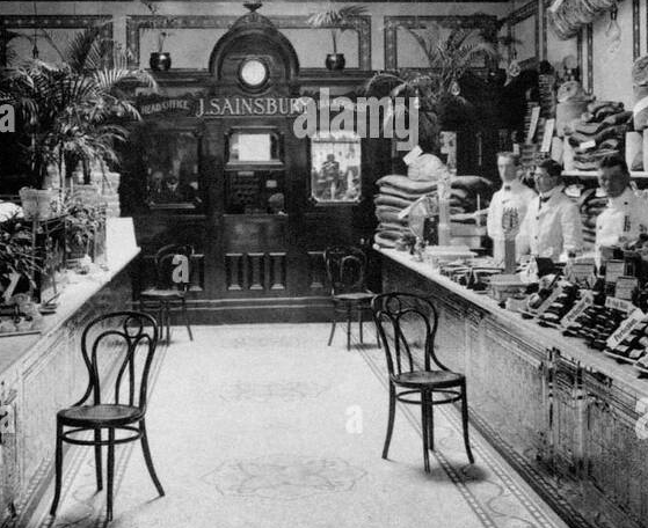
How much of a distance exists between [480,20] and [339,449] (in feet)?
20.6

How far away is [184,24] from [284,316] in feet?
11.2

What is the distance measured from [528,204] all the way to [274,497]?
3.57m

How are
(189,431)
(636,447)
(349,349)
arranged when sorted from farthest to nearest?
(349,349), (189,431), (636,447)

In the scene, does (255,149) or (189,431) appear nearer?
(189,431)

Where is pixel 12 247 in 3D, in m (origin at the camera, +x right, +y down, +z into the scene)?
(-1.49, -0.09, 4.63)

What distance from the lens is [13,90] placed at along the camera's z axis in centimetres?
832

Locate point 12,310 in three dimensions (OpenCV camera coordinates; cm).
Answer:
(-158, 23, 495)

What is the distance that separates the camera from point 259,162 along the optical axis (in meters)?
10.2

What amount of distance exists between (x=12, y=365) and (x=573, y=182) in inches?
207

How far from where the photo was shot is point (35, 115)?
331 inches

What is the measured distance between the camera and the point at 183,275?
1005 cm

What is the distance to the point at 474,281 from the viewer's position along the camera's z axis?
643 cm

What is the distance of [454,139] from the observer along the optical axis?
9.99 meters

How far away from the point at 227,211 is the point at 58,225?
402 cm

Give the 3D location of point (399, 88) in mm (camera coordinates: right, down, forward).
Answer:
(743, -1736, 9262)

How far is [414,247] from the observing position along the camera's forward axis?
343 inches

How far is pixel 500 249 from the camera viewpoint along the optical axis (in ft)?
23.0

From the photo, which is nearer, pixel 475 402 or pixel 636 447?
pixel 636 447

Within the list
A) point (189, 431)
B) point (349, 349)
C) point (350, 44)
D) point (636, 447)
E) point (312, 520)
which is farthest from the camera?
point (350, 44)

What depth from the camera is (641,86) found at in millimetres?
6107

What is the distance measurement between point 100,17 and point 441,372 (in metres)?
6.79

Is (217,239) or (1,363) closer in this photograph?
(1,363)
